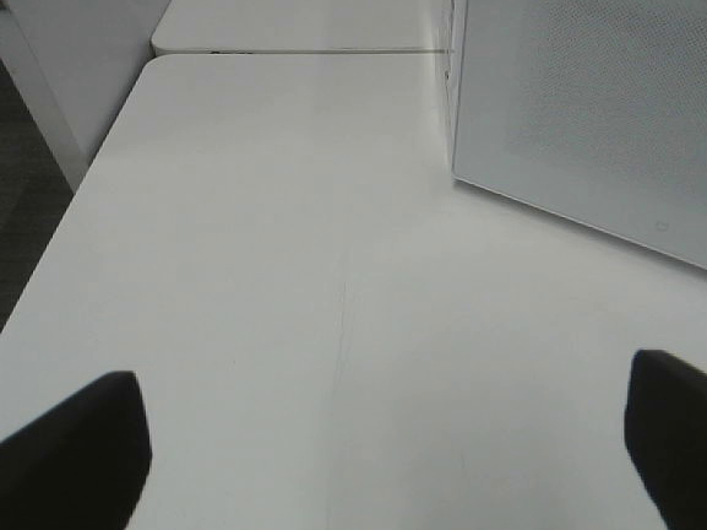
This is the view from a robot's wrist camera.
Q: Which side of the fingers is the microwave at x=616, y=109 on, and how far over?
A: 15.4 centimetres right
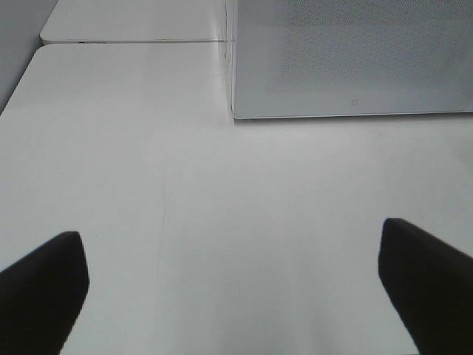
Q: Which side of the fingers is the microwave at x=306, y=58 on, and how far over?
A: 9.5 centimetres right
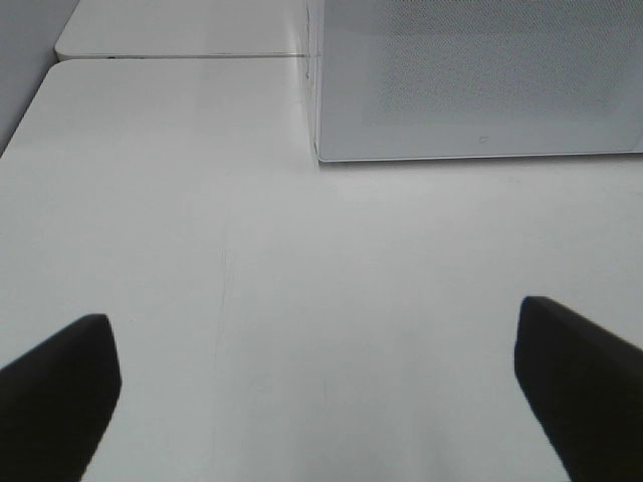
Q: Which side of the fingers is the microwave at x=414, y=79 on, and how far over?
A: 9.4 centimetres right
